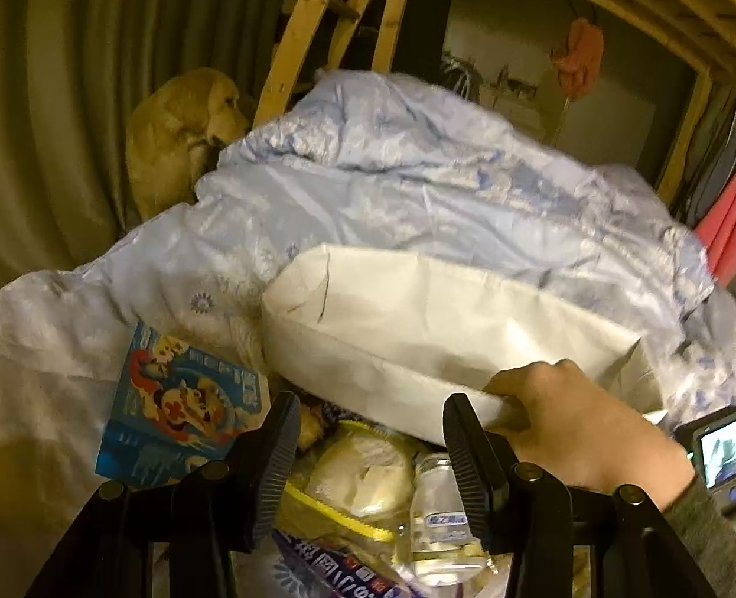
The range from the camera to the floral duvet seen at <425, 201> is 580 millimetres.
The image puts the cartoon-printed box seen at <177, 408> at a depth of 167 millimetres.
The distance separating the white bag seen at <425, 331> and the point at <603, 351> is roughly 187 millimetres.
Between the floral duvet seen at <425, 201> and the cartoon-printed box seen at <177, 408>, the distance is 506 millimetres.
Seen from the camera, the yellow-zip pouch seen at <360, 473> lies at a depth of 213 millimetres.
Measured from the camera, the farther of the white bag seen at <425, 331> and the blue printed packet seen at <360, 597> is the white bag.
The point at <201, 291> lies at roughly 325 millimetres from the camera.
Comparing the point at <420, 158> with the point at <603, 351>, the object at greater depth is the point at <420, 158>.
